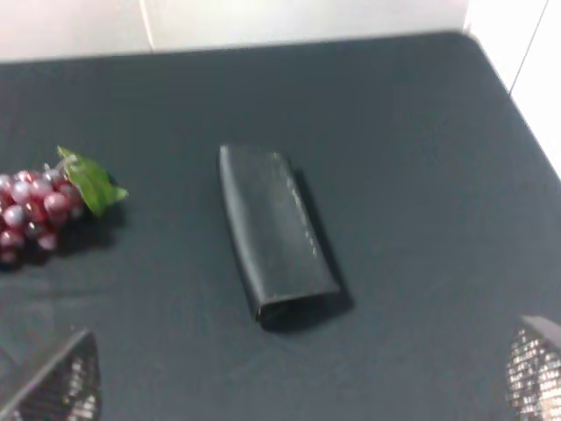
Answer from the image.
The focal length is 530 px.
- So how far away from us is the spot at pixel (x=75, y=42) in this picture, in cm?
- 65.3 centimetres.
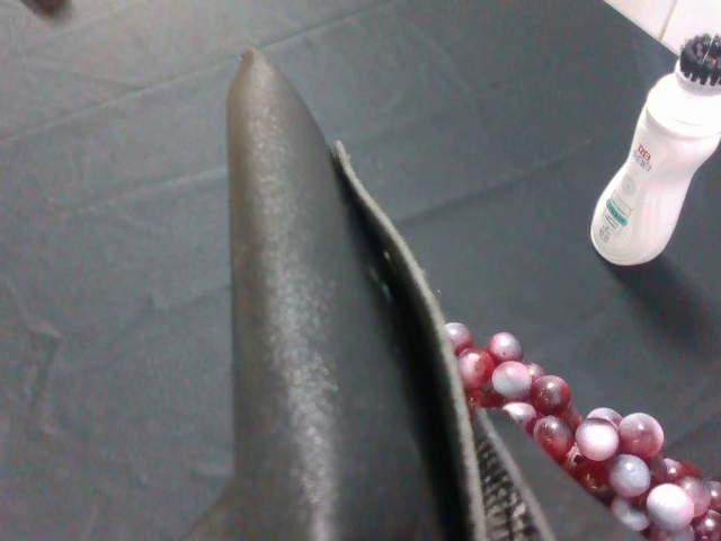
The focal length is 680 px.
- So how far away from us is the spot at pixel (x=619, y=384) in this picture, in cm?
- 38.8 centimetres.
